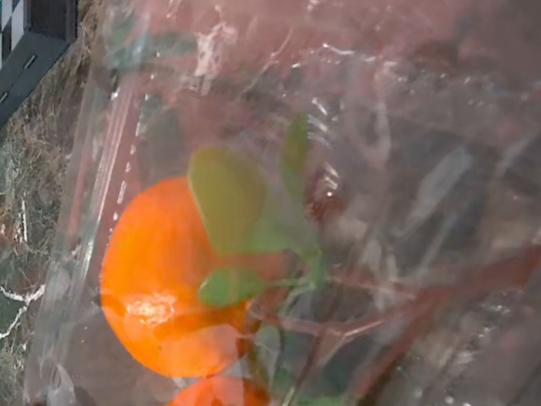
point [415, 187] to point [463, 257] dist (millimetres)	24
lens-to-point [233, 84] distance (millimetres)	241
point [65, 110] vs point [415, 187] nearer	point [415, 187]
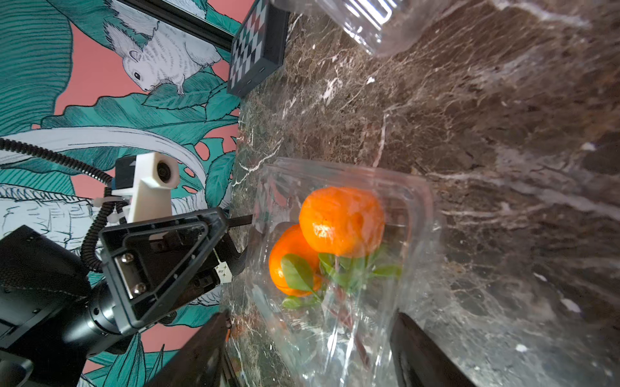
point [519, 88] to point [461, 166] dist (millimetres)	45
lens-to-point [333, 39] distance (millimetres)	259
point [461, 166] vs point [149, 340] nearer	point [461, 166]
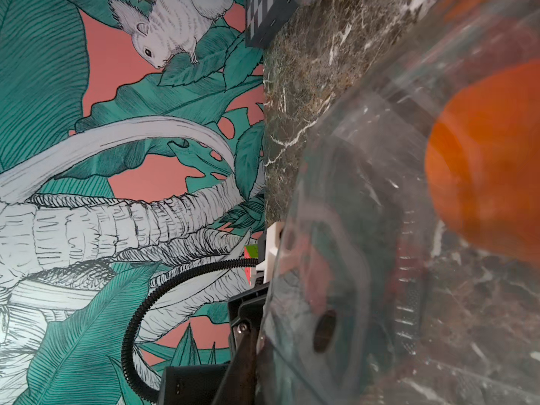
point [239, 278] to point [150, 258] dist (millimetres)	208
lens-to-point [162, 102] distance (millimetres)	531
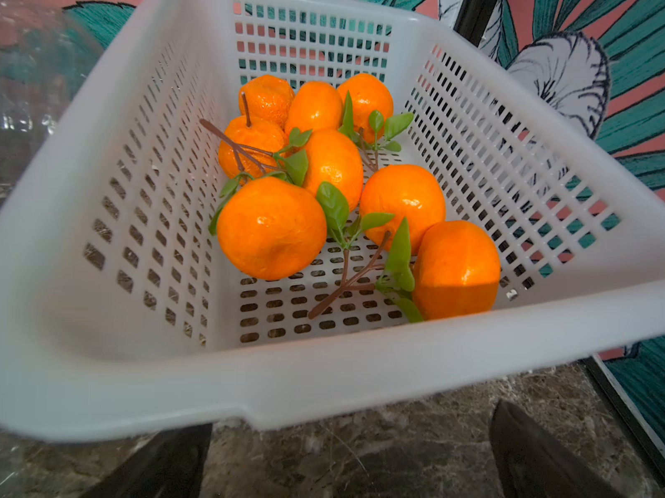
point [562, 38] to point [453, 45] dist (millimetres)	135
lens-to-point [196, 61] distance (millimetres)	220
